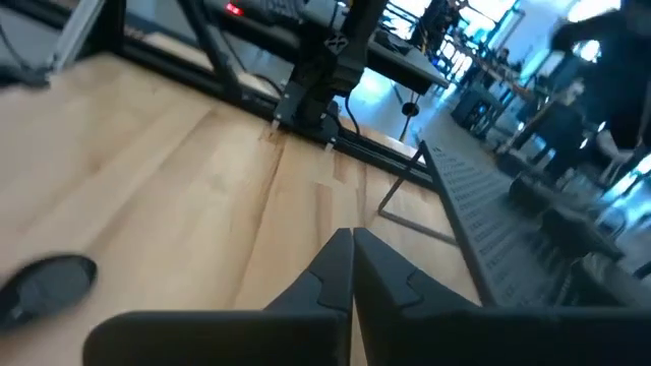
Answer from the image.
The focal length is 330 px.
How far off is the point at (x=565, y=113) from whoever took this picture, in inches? I'd estimate 146.7in.
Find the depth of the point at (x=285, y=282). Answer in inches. About 13.7in from the camera.
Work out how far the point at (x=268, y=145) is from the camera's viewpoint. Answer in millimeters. Maybe 540mm.
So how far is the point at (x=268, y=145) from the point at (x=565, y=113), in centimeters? Around 434.7cm, point to point.
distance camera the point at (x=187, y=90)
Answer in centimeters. It's roughly 56.7cm from the lens.
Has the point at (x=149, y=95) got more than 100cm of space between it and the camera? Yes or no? No
